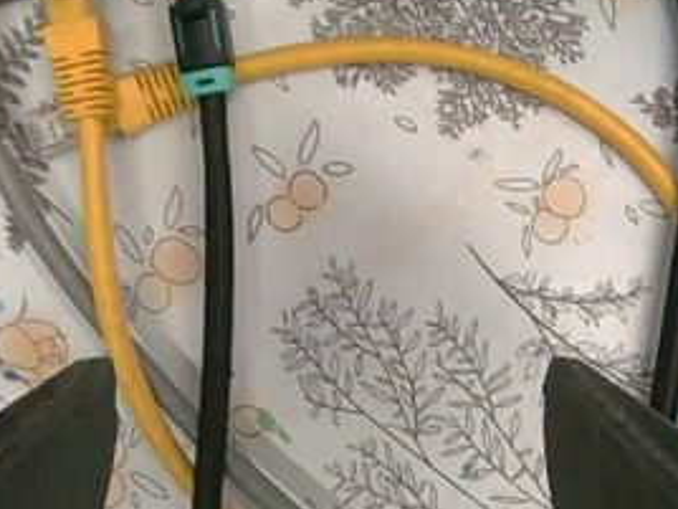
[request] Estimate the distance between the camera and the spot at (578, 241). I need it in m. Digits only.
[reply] 0.235
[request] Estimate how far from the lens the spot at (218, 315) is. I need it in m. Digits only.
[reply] 0.225
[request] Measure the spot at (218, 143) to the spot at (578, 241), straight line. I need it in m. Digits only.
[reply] 0.087
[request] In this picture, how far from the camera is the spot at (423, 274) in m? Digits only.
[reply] 0.239
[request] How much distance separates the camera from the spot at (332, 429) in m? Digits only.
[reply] 0.244
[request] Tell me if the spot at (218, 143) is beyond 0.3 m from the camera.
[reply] no
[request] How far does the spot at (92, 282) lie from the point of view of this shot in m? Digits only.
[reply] 0.226
